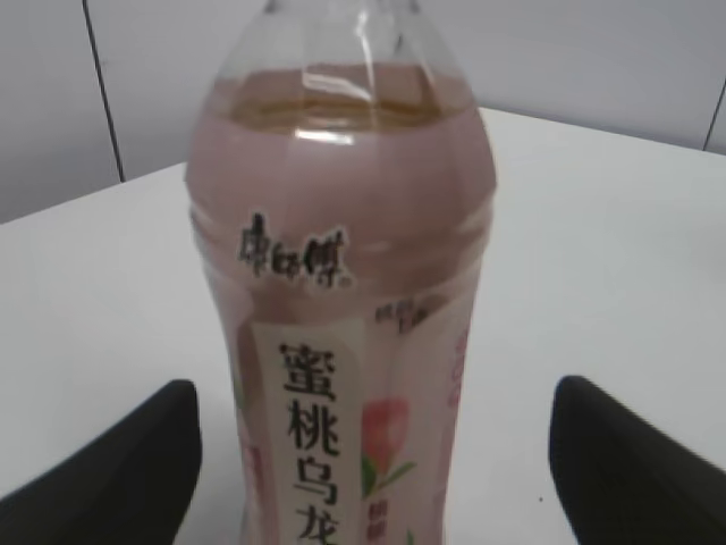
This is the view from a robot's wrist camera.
**Question:** If I'm looking through this camera, how far away is the spot at <269, 307> in millimeters?
**Answer:** I'd estimate 100mm.

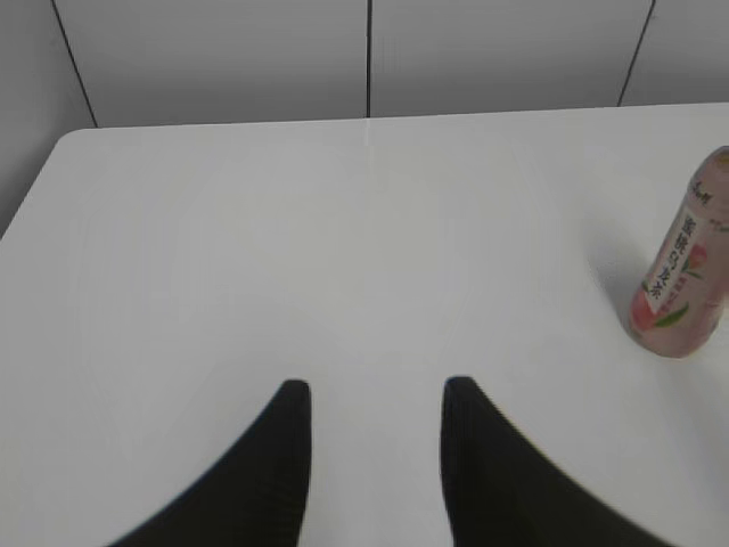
**Question:** If I'm looking through this camera, how far away is the spot at <341, 21> in millimeters?
**Answer:** I'd estimate 735mm.

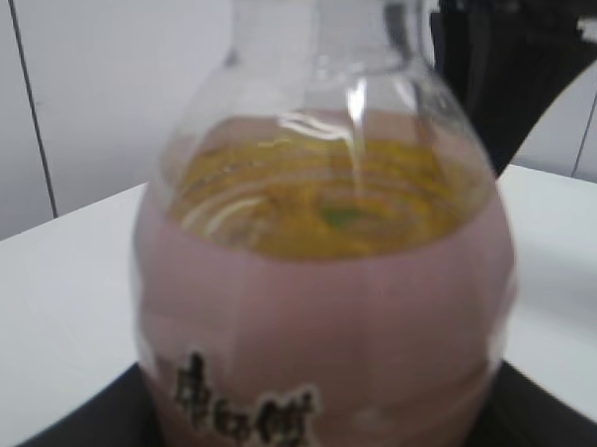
**Question:** If I'm looking through this camera, how far away is the spot at <115, 199> in millimeters?
**Answer:** I'd estimate 508mm.

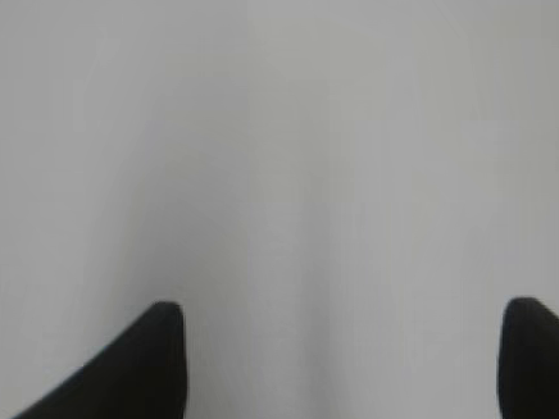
**Question:** If I'm looking through this camera, how far away is the spot at <486, 228> in millimeters?
**Answer:** I'd estimate 386mm.

